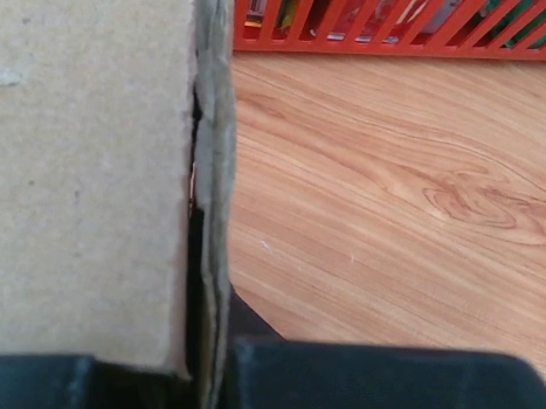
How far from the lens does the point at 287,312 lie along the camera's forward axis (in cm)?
23.1

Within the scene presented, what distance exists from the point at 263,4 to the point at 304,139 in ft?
0.229

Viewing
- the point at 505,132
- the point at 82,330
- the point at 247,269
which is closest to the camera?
the point at 82,330

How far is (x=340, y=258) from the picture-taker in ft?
0.804

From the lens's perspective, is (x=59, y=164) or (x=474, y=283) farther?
(x=474, y=283)

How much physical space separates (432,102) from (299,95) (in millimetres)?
72

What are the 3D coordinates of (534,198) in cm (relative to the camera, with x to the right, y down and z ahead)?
(12.9, -0.3, 27.7)

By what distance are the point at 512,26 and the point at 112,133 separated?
253 mm

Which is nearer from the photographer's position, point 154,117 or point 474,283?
point 154,117

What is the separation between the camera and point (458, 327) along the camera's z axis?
0.244 m

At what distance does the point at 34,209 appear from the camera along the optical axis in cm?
5.7

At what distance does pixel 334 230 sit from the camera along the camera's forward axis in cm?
25.0

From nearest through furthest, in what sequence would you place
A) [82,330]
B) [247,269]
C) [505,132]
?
[82,330]
[247,269]
[505,132]

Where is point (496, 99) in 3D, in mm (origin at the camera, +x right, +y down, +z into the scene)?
(118, -57, 296)

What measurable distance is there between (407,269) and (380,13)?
12.2 cm

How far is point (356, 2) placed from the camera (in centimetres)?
24.2

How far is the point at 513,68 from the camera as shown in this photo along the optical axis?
0.307m

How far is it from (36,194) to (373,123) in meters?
0.237

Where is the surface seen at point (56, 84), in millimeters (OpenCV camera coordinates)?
(-29, -16, 64)

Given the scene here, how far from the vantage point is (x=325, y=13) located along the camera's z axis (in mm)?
242

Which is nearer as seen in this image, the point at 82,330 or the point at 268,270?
the point at 82,330

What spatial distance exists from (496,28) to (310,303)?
6.67 inches

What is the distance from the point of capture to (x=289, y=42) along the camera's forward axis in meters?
0.262
